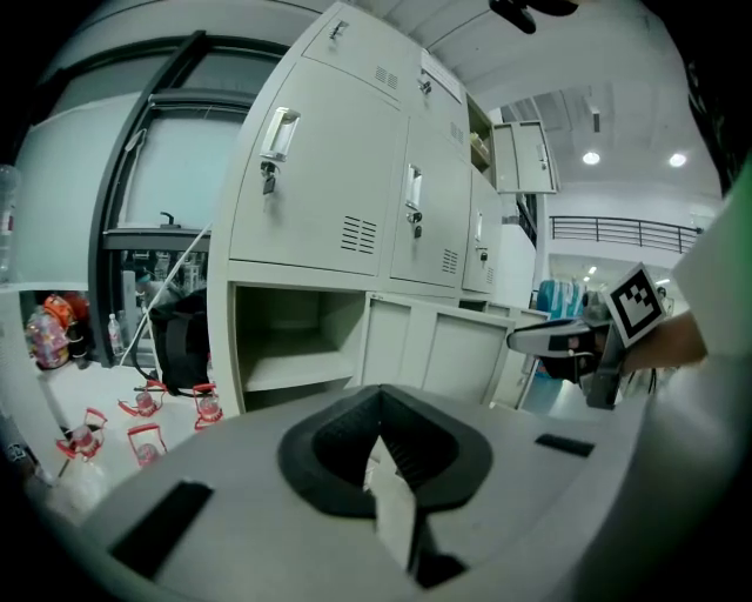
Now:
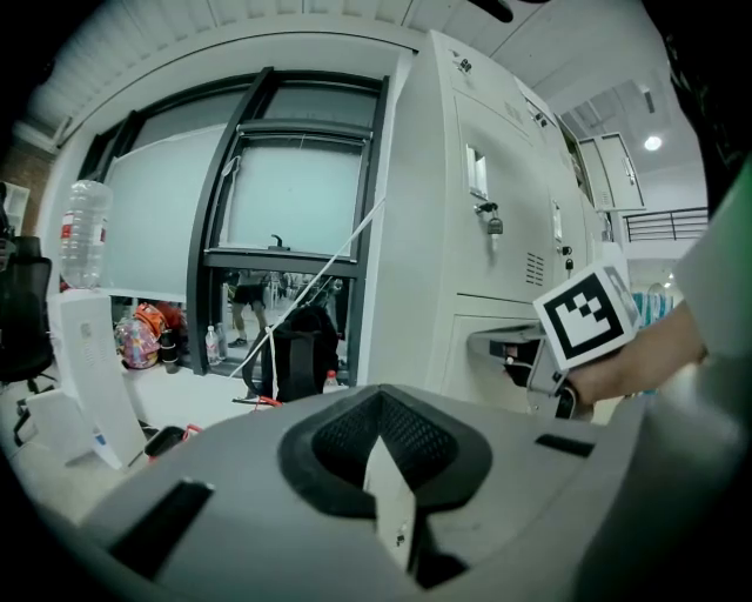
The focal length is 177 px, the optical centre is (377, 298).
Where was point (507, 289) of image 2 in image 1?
[305, 256]
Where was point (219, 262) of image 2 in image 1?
[117, 245]
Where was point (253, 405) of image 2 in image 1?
[151, 392]
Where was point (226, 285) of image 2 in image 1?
[128, 269]
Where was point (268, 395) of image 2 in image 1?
[156, 379]
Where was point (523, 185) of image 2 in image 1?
[358, 146]
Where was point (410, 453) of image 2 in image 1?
on the gripper
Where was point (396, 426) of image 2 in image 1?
on the gripper
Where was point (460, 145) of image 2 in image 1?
[269, 111]
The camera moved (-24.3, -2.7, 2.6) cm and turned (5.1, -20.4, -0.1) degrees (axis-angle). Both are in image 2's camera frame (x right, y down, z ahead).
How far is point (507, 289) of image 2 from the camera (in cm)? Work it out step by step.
Same point in image 1: (305, 256)
Lens distortion: too large to triangulate
Depth ~ 27.4 cm
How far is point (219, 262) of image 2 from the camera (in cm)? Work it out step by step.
Same point in image 1: (117, 245)
Lens distortion: too large to triangulate
Depth ~ 76.1 cm
